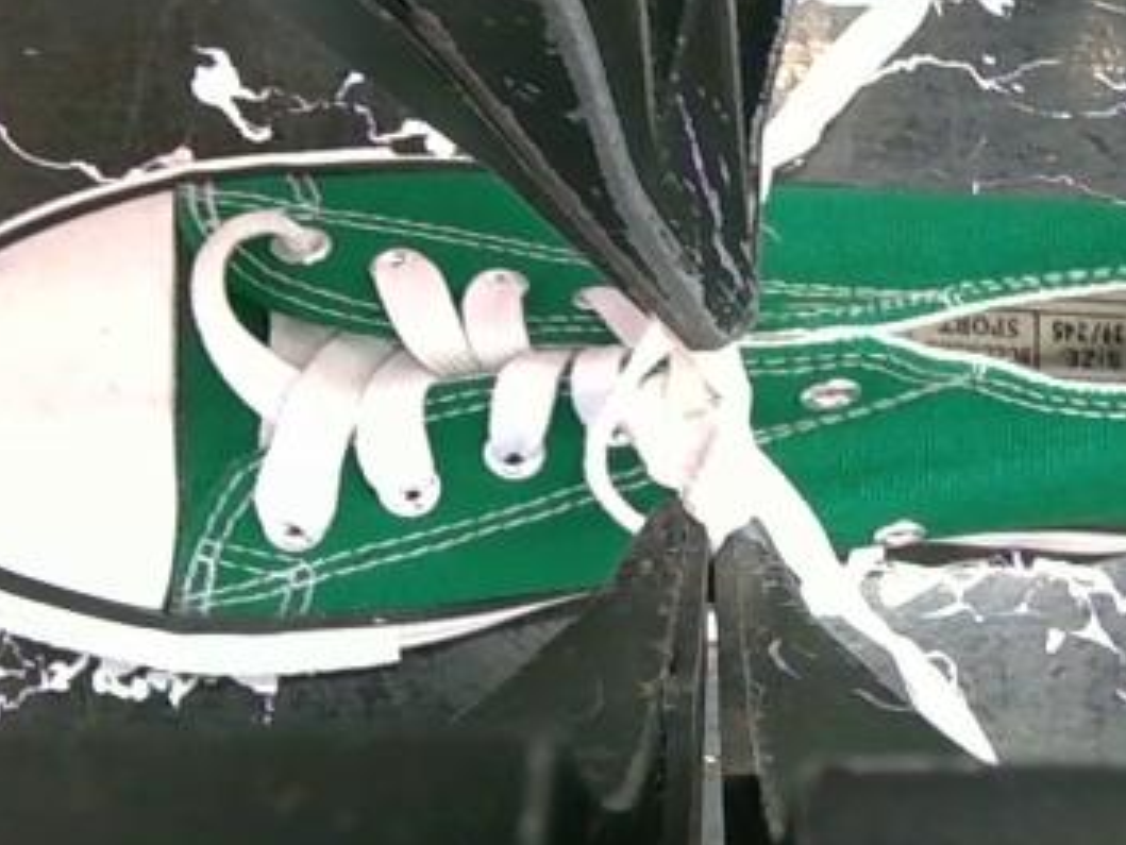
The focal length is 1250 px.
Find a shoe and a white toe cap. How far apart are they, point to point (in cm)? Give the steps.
Shoe: pixel (234, 419), depth ≈ 19.5 cm
White toe cap: pixel (14, 403), depth ≈ 19.3 cm
Gap in the image plane ≈ 3.4 cm
Depth gap = 19.5 − 19.3 = 0.2 cm
Straight-line distance = √(gap in the image plane² + depth gap²) = √(3.4² + 0.2²) = 3.4 cm
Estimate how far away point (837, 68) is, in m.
0.273
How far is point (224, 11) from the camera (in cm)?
25.6
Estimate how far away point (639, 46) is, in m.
0.135
